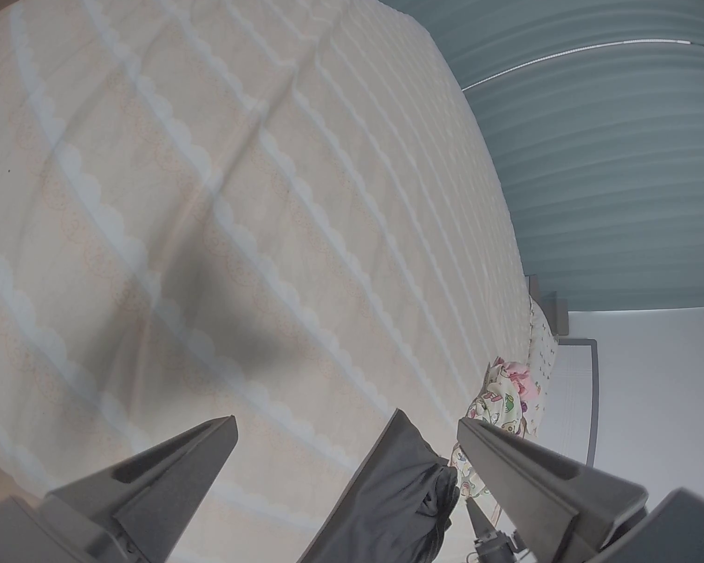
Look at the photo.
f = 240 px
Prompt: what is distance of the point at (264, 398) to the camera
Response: roughly 0.167 m

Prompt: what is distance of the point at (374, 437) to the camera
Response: roughly 0.246 m

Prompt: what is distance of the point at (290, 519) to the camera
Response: roughly 0.157 m

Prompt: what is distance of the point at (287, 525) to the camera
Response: roughly 0.153 m

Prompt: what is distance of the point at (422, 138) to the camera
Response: roughly 0.421 m

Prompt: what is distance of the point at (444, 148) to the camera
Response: roughly 0.498 m

